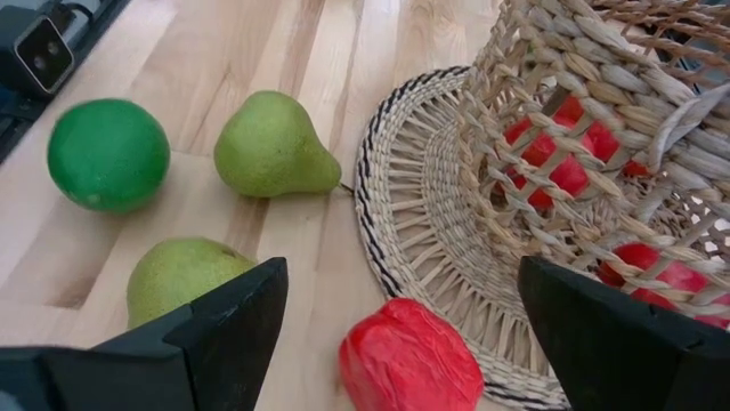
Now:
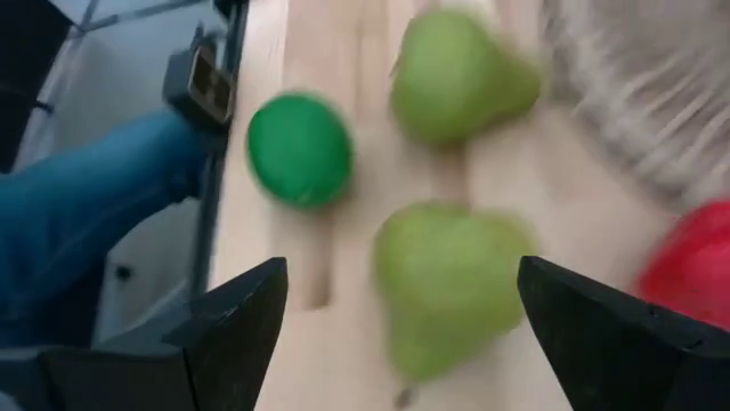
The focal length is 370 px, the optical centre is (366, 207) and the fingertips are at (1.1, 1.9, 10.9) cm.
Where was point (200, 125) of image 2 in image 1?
[14, 85]
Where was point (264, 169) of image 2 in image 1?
[57, 159]
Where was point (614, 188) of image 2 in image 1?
[363, 275]
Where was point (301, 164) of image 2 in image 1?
[104, 167]
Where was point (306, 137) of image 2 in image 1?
[121, 144]
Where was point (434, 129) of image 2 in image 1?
[240, 181]
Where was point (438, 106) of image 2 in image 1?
[248, 165]
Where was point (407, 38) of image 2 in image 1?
[246, 101]
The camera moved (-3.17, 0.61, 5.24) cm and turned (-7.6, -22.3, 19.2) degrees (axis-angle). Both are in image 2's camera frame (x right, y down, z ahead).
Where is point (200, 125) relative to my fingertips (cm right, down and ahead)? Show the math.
In image 1: (14, 85)
Lens distortion: small, but there's too little parallax to triangulate reliably
Depth by eye: about 29.2 cm
Right of the camera: about -13.2 cm
Down from the camera: about -6.6 cm
From the fingertips = (right, down, depth) - fingertips = (-13.2, -6.6, 29.2) - (1.1, 1.9, 10.9) = (-14.3, -8.5, 18.3) cm
Between the fingers? no
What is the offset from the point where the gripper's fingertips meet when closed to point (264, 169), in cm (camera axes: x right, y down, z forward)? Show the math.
In image 1: (57, 159)
Lens distortion: small
With the camera's turn undone = (57, 159) rotated by (7.6, 22.3, -19.2) degrees = (240, 187)
Shift in x = 240 - 264 = -24 px
Pixels from centre = 240 - 366 = -126 px
Depth = (focal length * move right - pixels from centre * move ahead) / shift = (370 * (-3.17) - (-126) * 5.24) / (-24) = (-1172.9 - (-660.24)) / (-24) = -512.66 / (-24) = 21.4 cm
Right of the camera = (x - centre x) * depth / focal length = (264 - 366) * 21.4 / 370 = -5.9 cm
Down from the camera = (y - centre y) * depth / focal length = (169 - 207) * 21.4 / 370 = -2.2 cm
From the fingertips = (right, down, depth) - fingertips = (-5.9, -2.2, 21.4) - (1.1, 1.9, 10.9) = (-7.0, -4.1, 10.5) cm
Between the fingers? no
